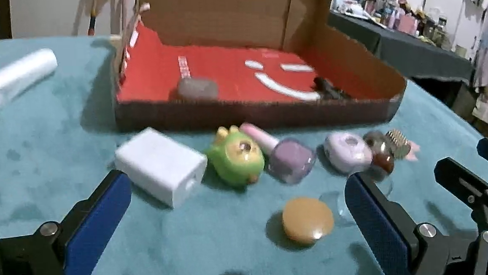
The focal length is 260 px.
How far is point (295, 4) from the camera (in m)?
0.474
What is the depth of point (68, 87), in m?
0.279
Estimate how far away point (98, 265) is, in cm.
11.5
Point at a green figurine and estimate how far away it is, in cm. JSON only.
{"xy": [237, 160], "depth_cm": 18.7}
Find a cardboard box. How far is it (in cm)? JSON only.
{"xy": [216, 20], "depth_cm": 45.6}
